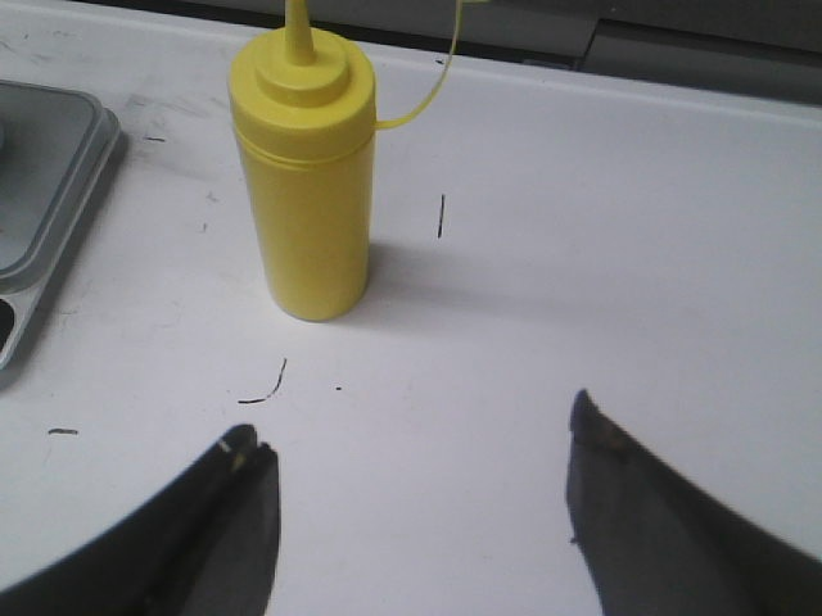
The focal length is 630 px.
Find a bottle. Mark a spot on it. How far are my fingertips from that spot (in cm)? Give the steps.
Where the fingertips would meet: pixel (423, 466), depth: about 11.7 cm
Bottle: pixel (301, 82), depth: about 24.7 cm
Ahead = object depth - fingertip depth = 24.7 - 11.7 = 13.0 cm
Right of the fingertips: about -4.4 cm
Down from the fingertips: about -11.4 cm
Distance = sqrt(ahead^2 + right^2 + down^2) = sqrt(13.0^2 + (-4.4)^2 + (-11.4)^2) = 17.8 cm
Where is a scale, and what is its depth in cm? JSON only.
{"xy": [58, 134], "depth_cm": 39.4}
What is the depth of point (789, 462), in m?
0.364
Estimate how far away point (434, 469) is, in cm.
34.6
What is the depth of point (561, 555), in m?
0.329
